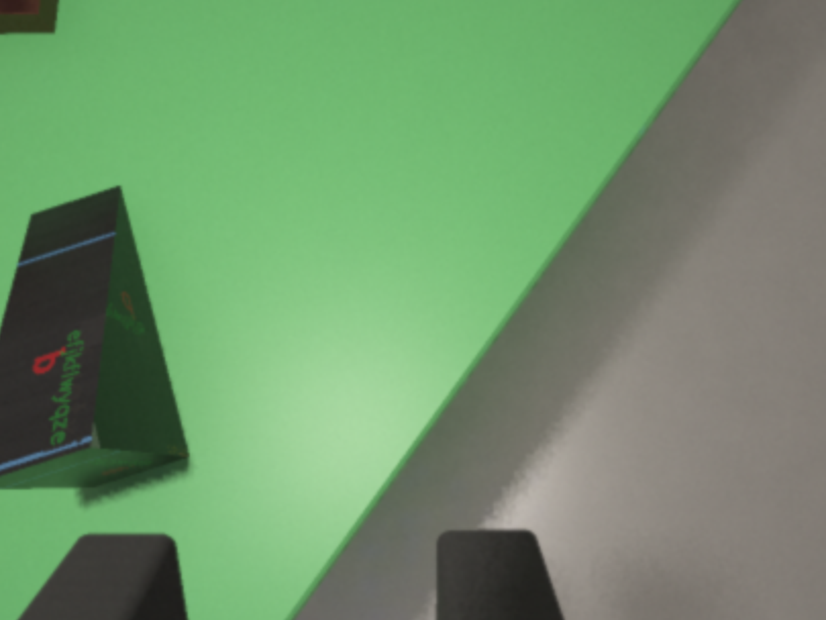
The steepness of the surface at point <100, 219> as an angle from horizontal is 32 deg.
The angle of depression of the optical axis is 75 deg.
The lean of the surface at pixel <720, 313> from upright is 90 deg.
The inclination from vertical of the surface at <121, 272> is 1 deg.
